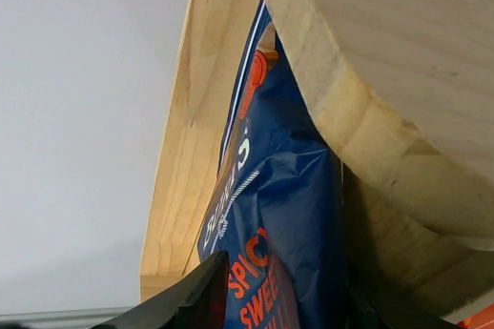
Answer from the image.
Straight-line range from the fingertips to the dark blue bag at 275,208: 3.9 cm.
